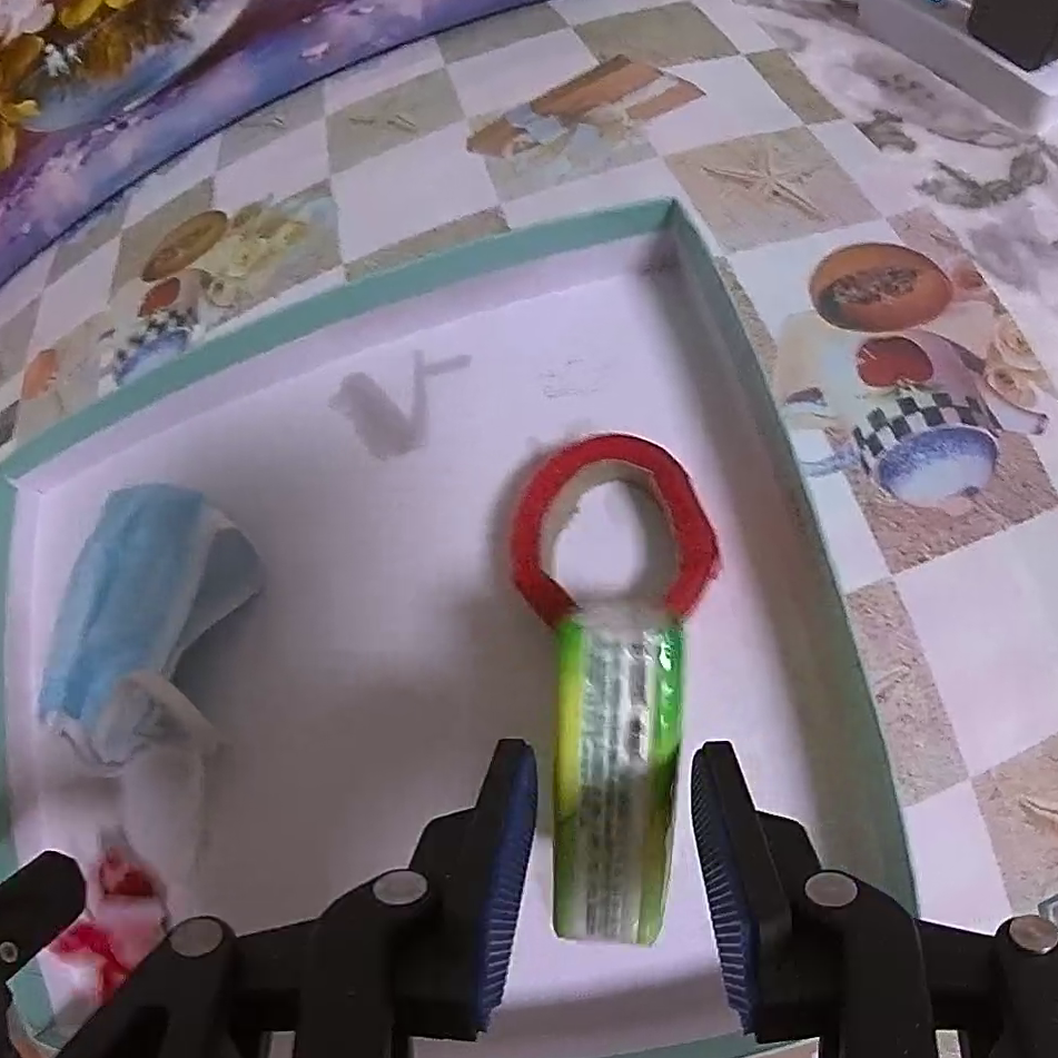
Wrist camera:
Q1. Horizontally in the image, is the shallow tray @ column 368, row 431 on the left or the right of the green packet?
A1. left

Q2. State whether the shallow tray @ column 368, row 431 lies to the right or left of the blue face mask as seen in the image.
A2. right

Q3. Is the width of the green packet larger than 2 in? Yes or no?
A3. No.

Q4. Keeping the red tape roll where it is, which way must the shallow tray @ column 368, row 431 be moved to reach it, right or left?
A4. right

